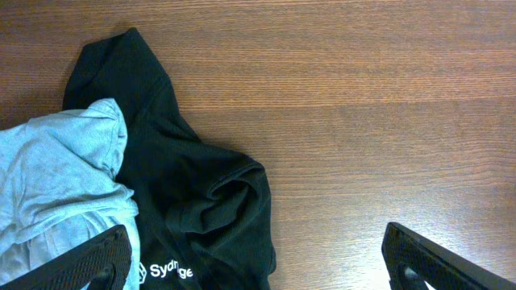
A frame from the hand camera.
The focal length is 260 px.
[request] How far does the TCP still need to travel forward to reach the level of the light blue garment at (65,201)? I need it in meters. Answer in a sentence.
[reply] That'd be 0.117 m.
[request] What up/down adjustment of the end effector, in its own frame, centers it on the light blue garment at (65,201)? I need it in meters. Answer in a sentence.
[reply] You'd move 0.077 m down.
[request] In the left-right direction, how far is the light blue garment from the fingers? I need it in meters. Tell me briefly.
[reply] Best guess: 0.174 m left.
